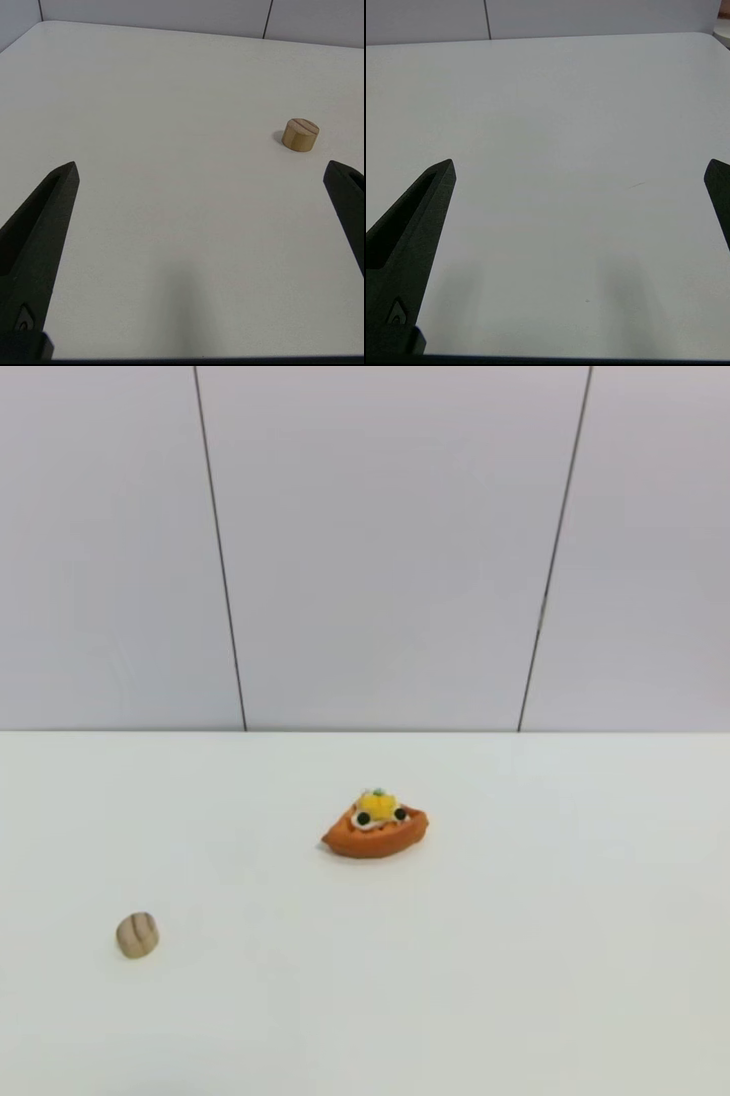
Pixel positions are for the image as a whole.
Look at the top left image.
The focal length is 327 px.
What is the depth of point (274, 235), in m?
0.242
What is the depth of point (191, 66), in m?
0.469
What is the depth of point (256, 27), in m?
0.580
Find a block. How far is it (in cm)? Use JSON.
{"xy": [300, 135], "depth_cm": 31.7}
